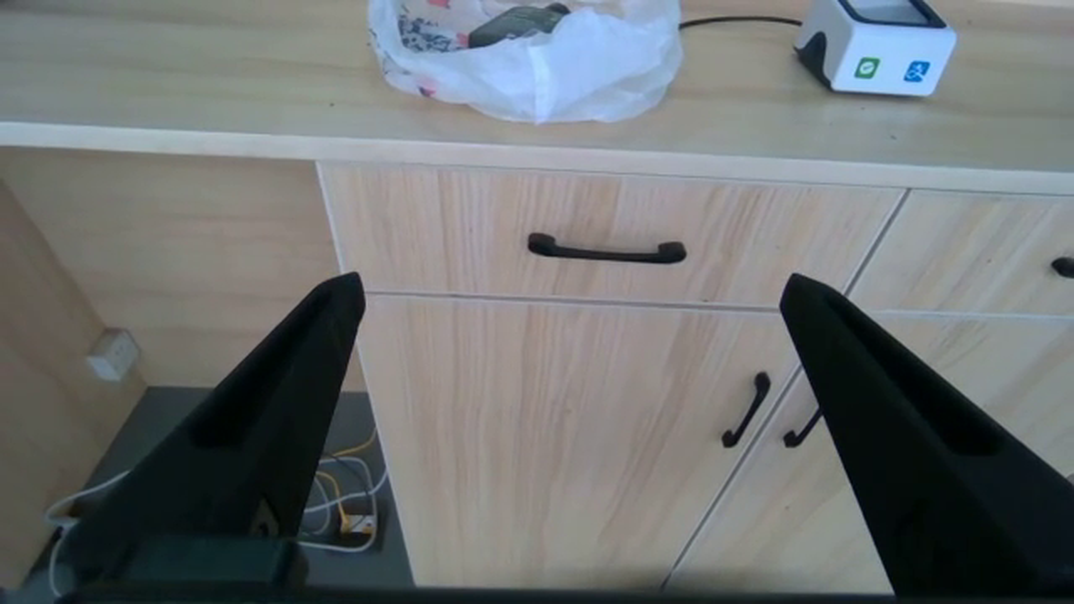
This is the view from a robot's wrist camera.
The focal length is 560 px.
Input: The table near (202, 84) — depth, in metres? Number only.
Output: 0.449
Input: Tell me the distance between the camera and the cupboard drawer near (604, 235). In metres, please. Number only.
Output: 0.460
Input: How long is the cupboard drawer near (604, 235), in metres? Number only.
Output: 0.443
